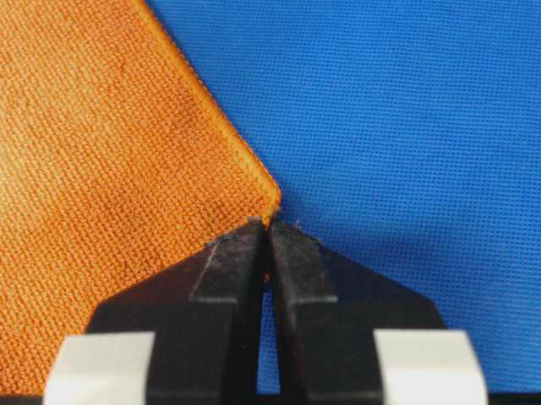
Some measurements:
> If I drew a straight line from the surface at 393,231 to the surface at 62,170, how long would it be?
96 millimetres
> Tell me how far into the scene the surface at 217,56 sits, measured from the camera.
164 millimetres
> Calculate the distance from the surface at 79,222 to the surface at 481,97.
118 millimetres
